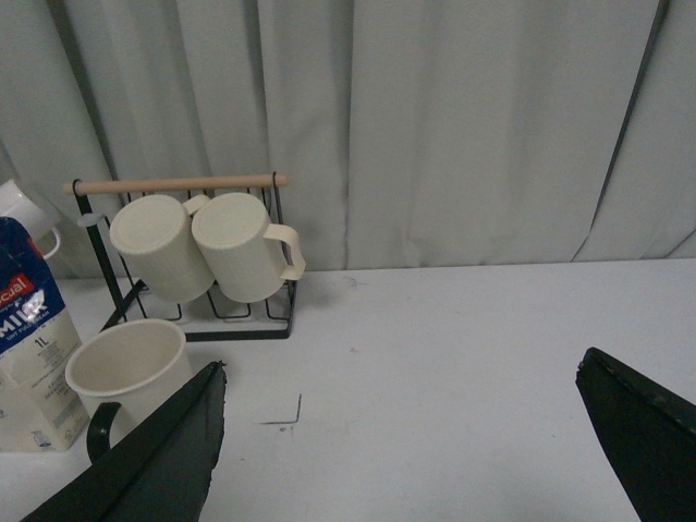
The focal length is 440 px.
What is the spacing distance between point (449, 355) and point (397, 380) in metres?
0.071

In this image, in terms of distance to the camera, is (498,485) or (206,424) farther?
(498,485)

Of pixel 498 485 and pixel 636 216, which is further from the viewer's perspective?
pixel 636 216

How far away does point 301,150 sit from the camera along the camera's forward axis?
0.511 m

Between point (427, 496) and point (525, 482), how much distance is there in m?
0.081

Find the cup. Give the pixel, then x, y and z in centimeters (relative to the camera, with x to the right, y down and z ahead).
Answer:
[124,364], at (-20.8, 9.6, 40.0)

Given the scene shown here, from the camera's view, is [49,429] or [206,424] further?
[49,429]

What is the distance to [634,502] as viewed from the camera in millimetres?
83

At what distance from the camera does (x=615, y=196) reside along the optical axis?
0.558 m

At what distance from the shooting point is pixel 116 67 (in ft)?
1.517

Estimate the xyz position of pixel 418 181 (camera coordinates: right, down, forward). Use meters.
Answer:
(0.088, -0.099, 0.542)

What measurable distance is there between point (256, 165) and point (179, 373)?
0.265m

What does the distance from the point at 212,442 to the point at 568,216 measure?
0.592 m

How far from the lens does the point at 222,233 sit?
411 millimetres

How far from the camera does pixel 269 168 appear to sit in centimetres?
51.8

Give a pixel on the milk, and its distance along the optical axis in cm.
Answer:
(34, 360), 34.3 cm

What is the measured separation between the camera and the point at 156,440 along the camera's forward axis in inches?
2.84

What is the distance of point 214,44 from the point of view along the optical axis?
0.441 m

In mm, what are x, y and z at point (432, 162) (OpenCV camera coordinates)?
(103, -119, 528)
